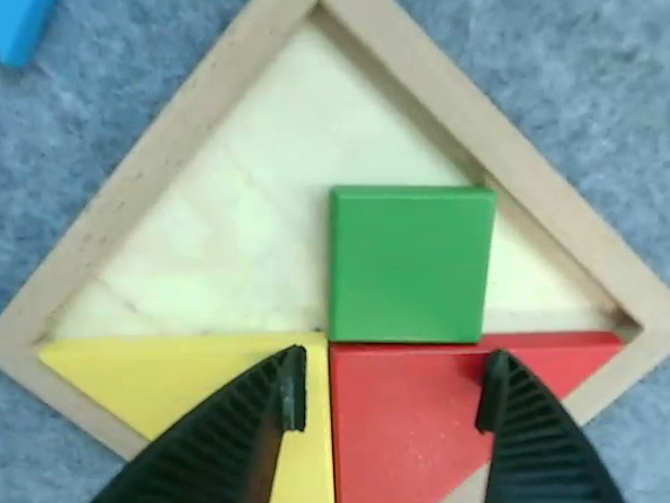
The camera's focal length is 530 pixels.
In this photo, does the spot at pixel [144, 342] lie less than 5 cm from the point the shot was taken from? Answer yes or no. No
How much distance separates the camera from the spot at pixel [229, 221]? About 12.4 cm
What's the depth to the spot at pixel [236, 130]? About 11.8 cm
